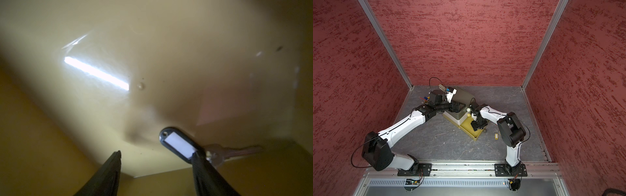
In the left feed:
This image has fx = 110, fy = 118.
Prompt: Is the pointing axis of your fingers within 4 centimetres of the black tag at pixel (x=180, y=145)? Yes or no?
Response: yes

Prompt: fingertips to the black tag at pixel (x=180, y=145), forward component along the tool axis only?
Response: ~0.8 centimetres

